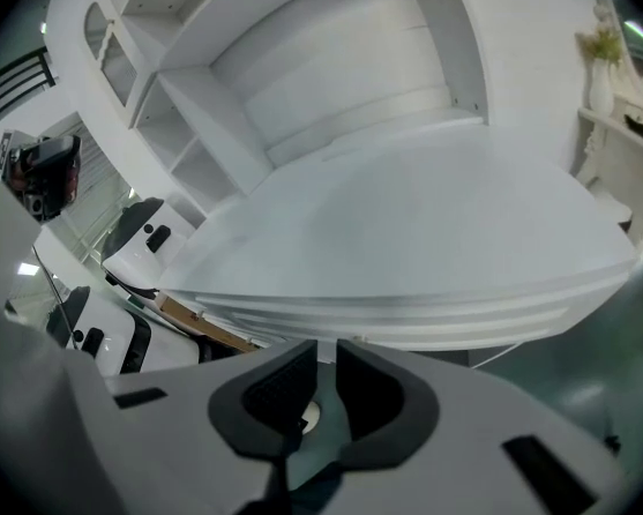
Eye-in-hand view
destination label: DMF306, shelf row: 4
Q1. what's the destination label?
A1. DMF306

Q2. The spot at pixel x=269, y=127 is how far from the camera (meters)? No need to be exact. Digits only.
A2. 0.55

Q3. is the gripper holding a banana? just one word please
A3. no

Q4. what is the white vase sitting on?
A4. a white ledge on the right

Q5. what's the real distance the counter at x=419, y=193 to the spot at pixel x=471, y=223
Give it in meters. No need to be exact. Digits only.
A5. 0.07

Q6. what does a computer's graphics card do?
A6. it handles drawing the images and video shown on the screen.

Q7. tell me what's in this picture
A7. a dark gripper points toward an empty white desk with built-in shelves, with white and black machines off to the left and a vase of flowers on the right.

